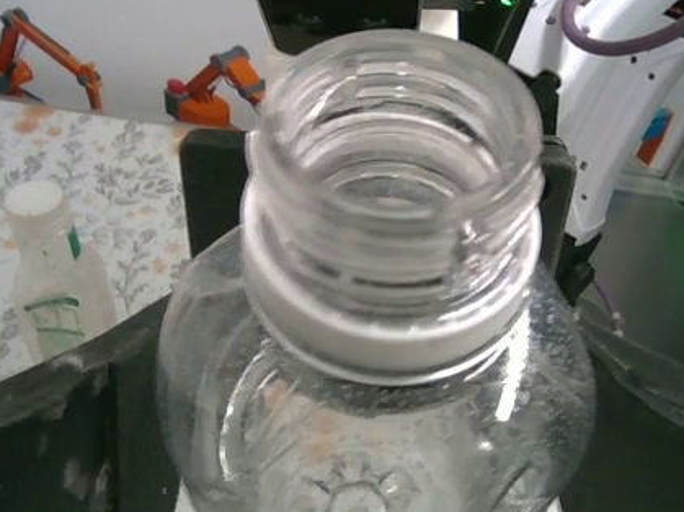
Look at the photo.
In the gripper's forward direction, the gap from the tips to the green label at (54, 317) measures 174 mm.
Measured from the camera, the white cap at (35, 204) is 428 mm away.
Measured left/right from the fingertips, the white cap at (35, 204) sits 221 mm to the left.
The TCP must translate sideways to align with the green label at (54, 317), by 236 mm to the left.
